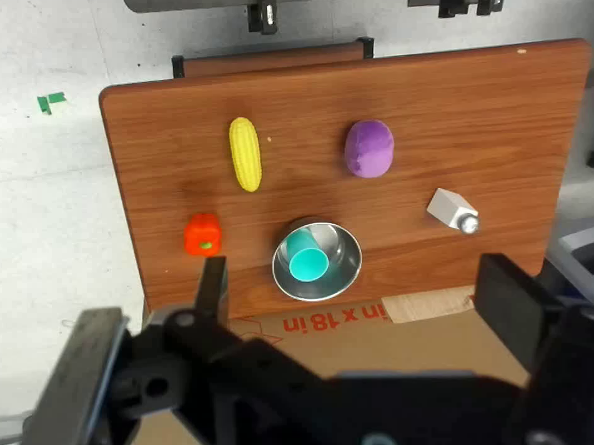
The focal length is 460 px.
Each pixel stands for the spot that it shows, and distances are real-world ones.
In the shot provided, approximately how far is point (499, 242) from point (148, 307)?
0.527 m

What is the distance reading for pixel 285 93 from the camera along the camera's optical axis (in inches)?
21.49

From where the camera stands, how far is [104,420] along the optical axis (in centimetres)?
8.1

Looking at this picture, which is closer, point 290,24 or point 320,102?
point 320,102

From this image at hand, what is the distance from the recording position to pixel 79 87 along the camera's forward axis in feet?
3.882

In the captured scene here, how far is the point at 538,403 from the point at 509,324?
6.8 centimetres

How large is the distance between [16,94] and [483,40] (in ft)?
4.173

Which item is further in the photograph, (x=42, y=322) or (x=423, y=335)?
(x=42, y=322)

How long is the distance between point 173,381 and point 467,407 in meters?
0.067

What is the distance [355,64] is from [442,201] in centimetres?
21.3

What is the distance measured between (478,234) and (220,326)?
0.645 metres

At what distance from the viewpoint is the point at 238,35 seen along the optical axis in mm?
1195

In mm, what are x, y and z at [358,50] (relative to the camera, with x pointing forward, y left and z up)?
(1034, -136, 384)

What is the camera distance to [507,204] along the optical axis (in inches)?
26.64

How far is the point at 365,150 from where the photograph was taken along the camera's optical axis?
534mm

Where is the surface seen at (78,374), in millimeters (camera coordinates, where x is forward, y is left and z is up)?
(93, 46, -32)

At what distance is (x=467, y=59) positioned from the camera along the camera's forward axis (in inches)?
22.46

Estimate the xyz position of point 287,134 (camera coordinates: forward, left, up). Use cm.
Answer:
(56.8, 1.3, 10.9)

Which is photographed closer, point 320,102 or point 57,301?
point 320,102

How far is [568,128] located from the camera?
2.098 feet

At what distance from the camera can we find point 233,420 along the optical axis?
0.096 meters

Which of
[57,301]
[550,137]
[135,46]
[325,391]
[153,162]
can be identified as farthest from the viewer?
[57,301]

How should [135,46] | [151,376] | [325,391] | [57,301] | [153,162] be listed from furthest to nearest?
1. [57,301]
2. [135,46]
3. [153,162]
4. [151,376]
5. [325,391]
